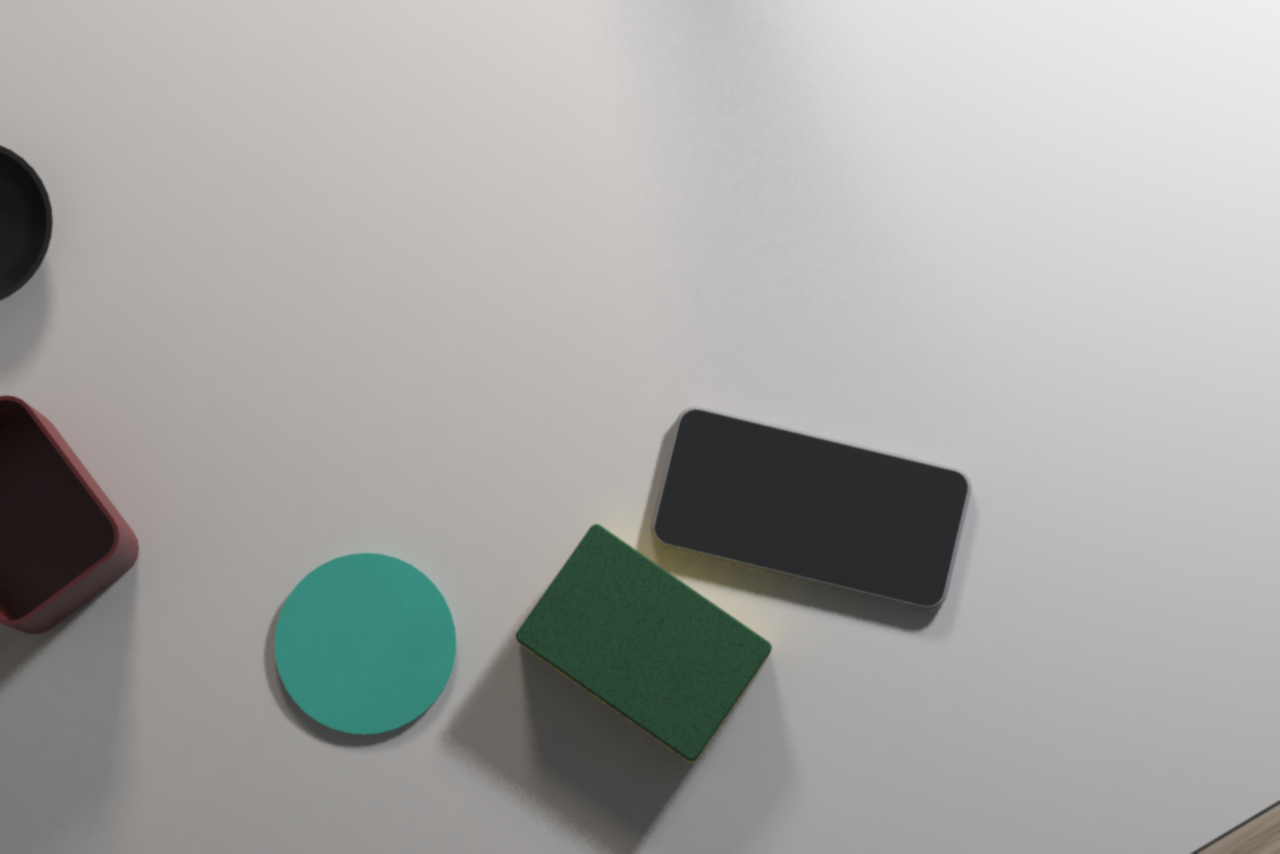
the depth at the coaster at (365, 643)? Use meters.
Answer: 1.63 m
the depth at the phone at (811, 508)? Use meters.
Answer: 1.63 m
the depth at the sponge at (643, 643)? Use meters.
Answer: 1.60 m
